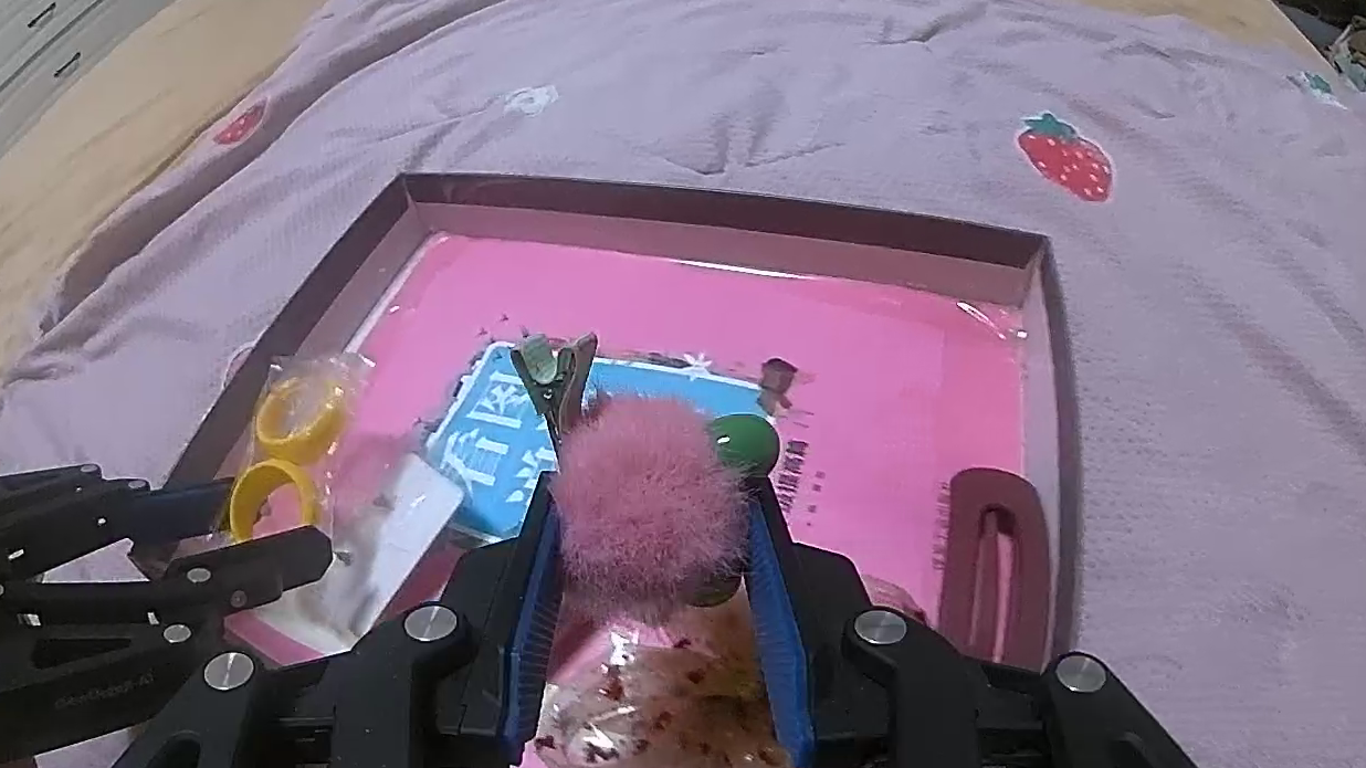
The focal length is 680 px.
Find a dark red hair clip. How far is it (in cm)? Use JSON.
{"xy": [990, 550], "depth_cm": 17.4}
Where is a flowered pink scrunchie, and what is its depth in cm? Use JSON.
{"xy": [660, 721], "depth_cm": 15.3}
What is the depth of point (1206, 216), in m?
0.26
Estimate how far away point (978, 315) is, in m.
0.25
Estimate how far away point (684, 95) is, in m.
0.37
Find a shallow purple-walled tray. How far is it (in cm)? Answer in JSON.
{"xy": [714, 206], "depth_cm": 27.9}
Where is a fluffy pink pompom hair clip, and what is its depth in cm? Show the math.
Location: (644, 495)
Endpoints: (559, 524), (745, 493)
Apparent size = √((745 − 559)² + (524 − 493)²) = 189 px
True size ≈ 2.9 cm
Depth = focal length × true size / apparent size = 680 × 2.9 / 189 = 10.4 cm
